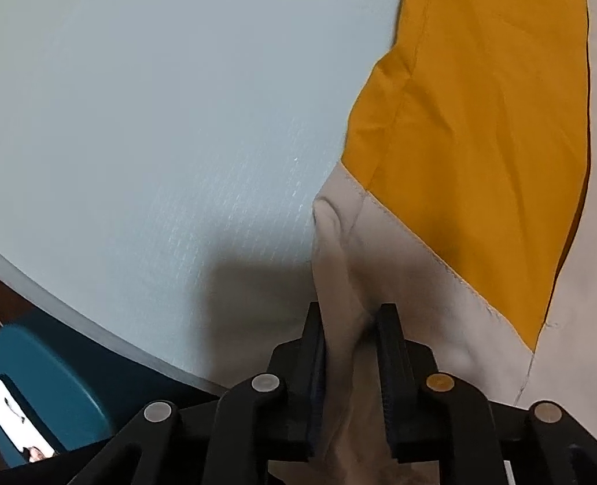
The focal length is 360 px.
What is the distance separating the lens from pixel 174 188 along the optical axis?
13.7 cm

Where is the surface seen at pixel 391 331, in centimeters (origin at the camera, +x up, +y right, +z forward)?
(-2.5, 2.5, 9.4)

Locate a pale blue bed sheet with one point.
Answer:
(153,62)

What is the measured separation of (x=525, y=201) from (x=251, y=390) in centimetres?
10.9

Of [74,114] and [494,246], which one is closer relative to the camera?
[494,246]

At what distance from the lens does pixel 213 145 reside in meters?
0.14

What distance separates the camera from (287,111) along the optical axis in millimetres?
133

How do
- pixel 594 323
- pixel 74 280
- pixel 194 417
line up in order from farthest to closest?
pixel 74 280, pixel 594 323, pixel 194 417

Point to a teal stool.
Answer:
(49,386)

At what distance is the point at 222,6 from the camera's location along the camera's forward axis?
0.457ft

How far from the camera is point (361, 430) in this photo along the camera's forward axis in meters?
0.10

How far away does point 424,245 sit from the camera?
0.359 feet

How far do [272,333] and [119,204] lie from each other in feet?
0.28

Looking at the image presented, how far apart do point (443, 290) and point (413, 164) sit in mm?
43

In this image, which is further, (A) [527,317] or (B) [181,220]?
(B) [181,220]

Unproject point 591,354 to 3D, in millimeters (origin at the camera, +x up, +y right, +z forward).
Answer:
(-50, 118, 105)

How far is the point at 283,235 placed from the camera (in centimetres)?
13.1

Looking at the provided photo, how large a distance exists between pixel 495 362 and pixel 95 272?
165 millimetres

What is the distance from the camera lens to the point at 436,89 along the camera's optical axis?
0.360ft
